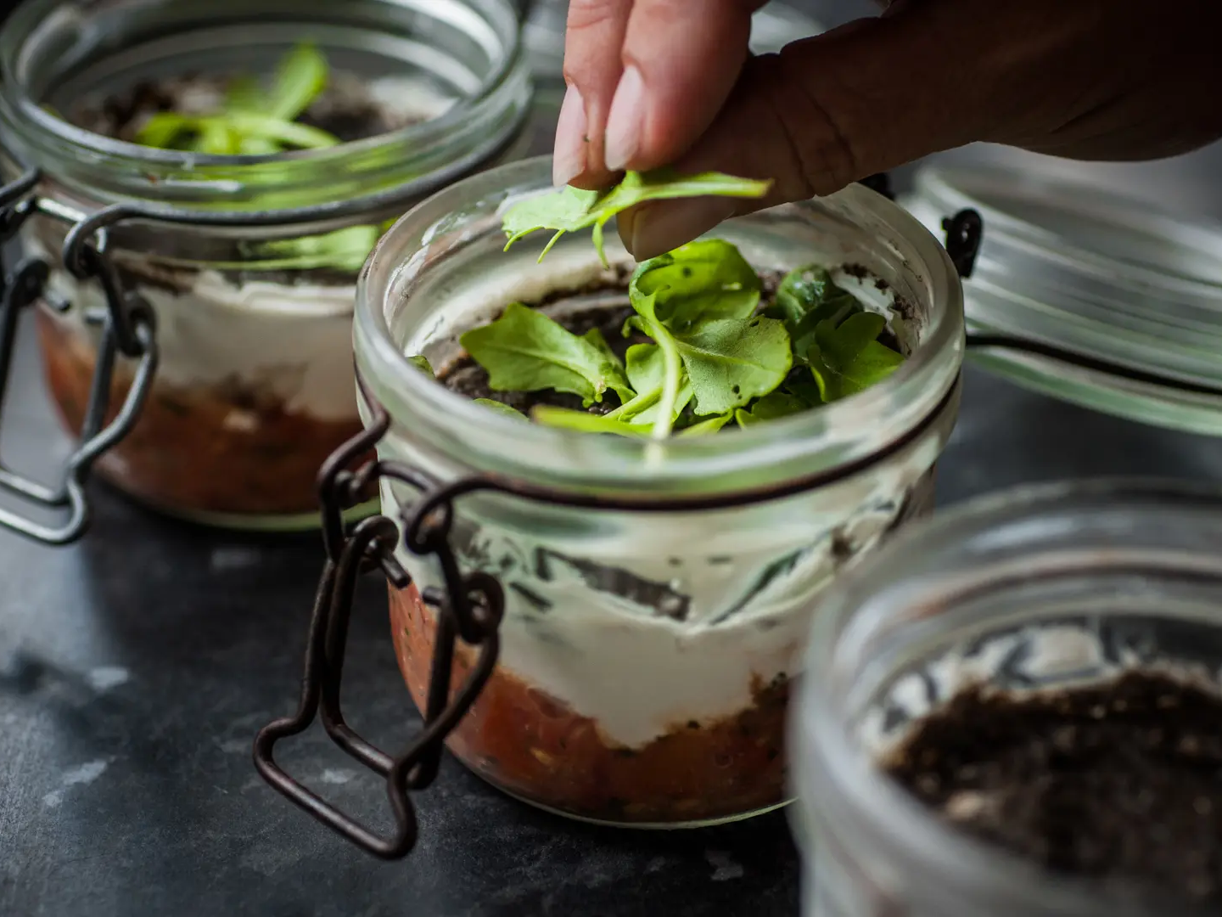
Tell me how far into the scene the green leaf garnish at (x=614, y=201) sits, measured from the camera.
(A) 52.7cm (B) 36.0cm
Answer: B
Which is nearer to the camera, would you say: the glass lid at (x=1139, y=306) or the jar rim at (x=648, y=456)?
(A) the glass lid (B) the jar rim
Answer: B
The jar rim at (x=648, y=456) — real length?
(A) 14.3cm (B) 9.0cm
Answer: B
